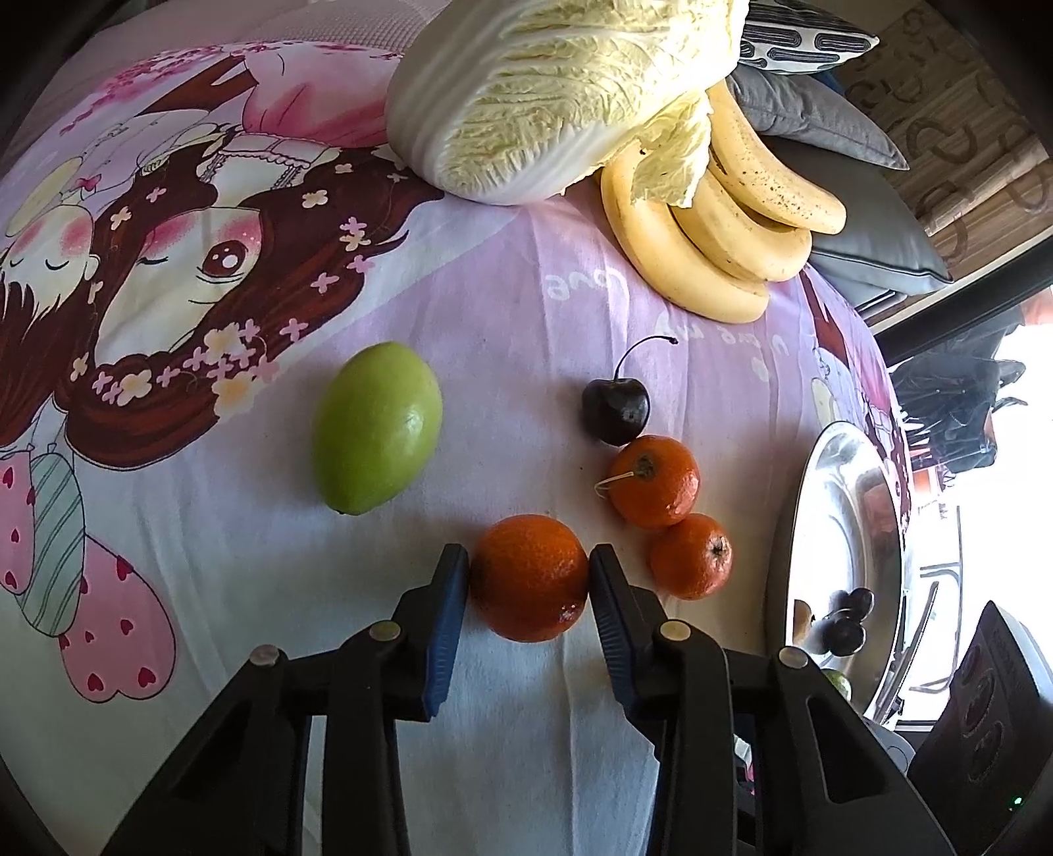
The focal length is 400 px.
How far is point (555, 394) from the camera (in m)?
0.161
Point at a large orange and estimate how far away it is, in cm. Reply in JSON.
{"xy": [530, 583], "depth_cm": 10.8}
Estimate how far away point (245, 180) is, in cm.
12.4
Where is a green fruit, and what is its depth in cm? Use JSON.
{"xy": [377, 428], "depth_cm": 10.6}
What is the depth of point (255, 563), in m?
0.104
